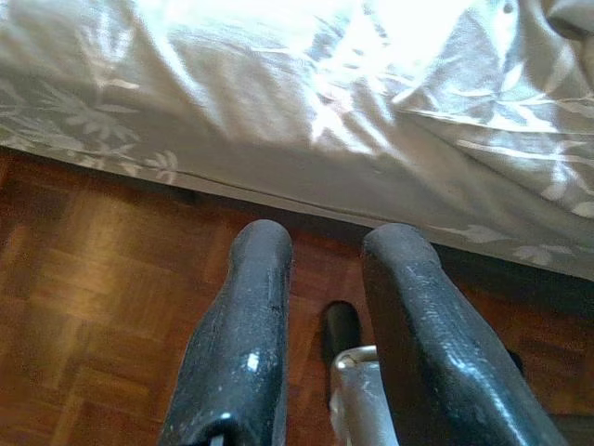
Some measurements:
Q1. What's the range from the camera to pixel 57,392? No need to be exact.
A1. 0.68 meters

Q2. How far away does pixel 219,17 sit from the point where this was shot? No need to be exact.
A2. 0.29 meters

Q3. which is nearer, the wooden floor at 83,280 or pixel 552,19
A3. Pixel 552,19

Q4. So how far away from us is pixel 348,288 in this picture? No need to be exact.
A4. 0.70 meters

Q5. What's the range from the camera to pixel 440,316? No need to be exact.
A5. 0.06 meters

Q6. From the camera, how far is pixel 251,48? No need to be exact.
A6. 0.29 meters

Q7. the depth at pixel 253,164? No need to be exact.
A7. 0.35 meters

